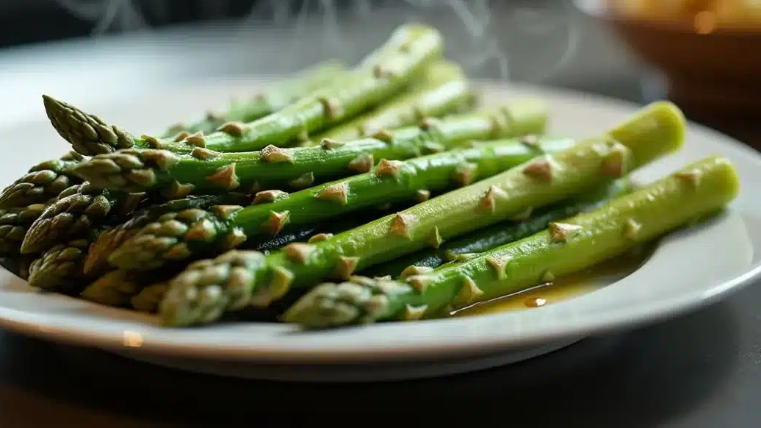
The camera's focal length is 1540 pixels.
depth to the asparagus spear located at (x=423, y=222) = 42 centimeters
